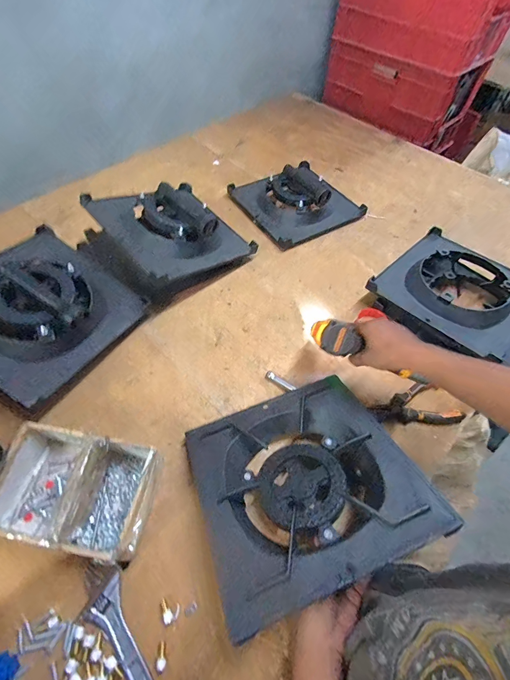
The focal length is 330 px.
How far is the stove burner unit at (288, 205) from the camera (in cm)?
93.8
